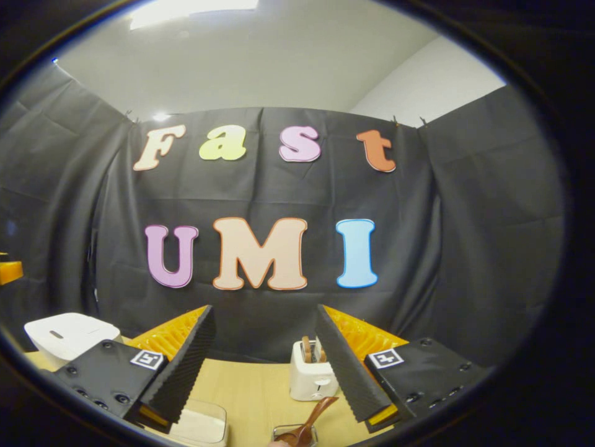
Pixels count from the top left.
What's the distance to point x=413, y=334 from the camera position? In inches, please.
Depth: 26.6 in.
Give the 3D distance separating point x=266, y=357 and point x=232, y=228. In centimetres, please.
Straight line: 63.3 cm.
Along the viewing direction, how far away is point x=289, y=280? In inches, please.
Estimated at 28.2 in.
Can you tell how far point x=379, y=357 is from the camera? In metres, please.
The depth is 0.065 m.
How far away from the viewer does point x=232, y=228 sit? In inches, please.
28.0 in from the camera.
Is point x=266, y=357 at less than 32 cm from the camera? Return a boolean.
False
